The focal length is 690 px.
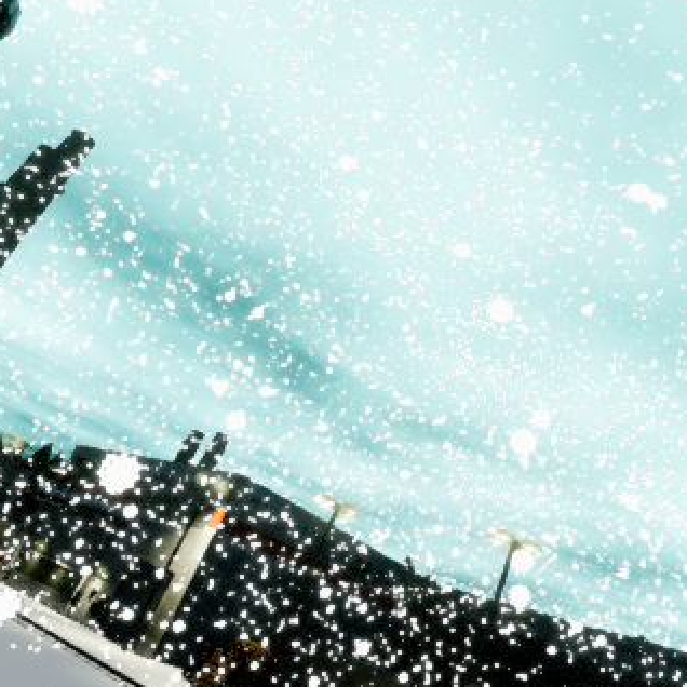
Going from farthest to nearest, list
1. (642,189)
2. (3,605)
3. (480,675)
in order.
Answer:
(480,675), (642,189), (3,605)

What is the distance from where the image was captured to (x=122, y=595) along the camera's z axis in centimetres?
4745

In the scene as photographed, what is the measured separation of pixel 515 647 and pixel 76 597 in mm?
28805

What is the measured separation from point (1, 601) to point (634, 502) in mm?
5375

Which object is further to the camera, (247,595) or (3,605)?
(247,595)

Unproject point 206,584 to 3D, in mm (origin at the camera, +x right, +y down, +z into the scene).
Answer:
(-7605, 14297, 43910)

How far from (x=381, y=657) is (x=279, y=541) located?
9873 millimetres

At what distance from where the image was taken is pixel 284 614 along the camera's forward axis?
47.6m

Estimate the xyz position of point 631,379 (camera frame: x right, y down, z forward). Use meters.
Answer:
(5.89, 0.74, 13.22)

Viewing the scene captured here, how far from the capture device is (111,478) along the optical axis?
3479mm

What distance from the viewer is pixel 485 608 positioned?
53381 millimetres

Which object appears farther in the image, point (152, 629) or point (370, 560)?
point (370, 560)

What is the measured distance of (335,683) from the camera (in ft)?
133

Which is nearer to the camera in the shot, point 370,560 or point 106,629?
point 106,629

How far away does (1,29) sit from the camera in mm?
18035

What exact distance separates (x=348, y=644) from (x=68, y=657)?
2343cm

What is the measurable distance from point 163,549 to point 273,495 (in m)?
7.33

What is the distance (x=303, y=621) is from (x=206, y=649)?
1114 cm

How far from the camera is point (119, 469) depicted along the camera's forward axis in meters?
3.50

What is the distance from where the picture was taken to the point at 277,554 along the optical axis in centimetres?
4728

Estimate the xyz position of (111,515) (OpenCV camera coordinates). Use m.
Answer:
(-15.01, 11.59, 51.14)

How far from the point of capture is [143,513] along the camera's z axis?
2001 inches

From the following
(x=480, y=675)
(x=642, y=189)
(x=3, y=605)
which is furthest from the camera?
(x=480, y=675)
